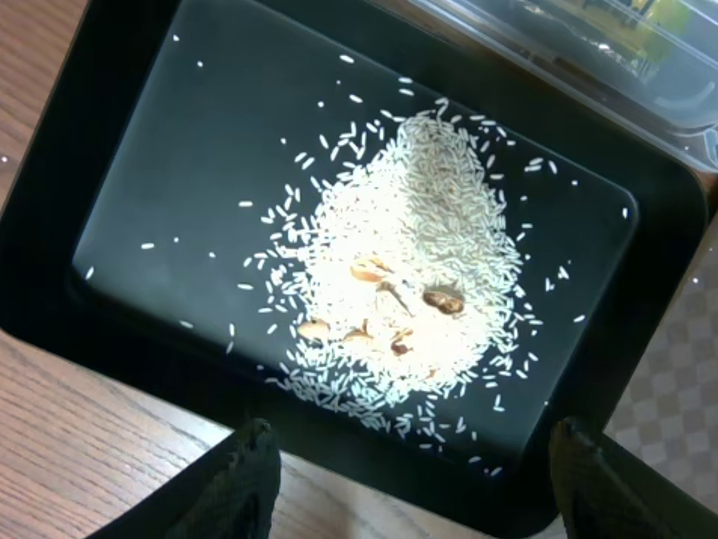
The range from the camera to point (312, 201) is ten inches.
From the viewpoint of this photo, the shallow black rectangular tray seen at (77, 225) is ten inches away.
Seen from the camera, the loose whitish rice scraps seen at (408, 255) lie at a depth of ten inches.
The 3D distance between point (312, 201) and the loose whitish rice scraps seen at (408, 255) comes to two inches.
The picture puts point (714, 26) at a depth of six inches.
